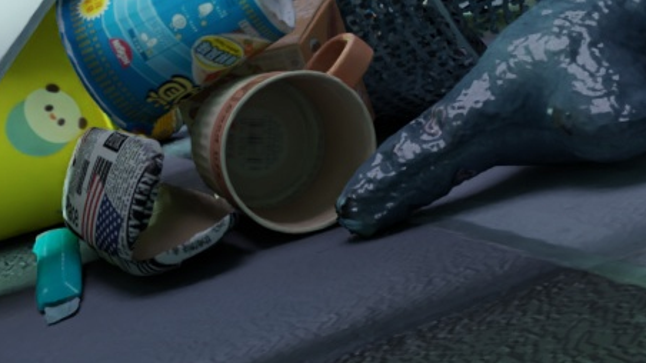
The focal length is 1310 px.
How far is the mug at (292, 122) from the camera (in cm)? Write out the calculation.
Opposite edges: (328, 41), (326, 227)
Actual span ≈ 10.2 cm
Span in the image = √((328 - 326)² + (227 - 41)²) = 186 px
Depth = focal length × actual span / span in the image = 1310 × 10.2 / 186 = 71.8 cm
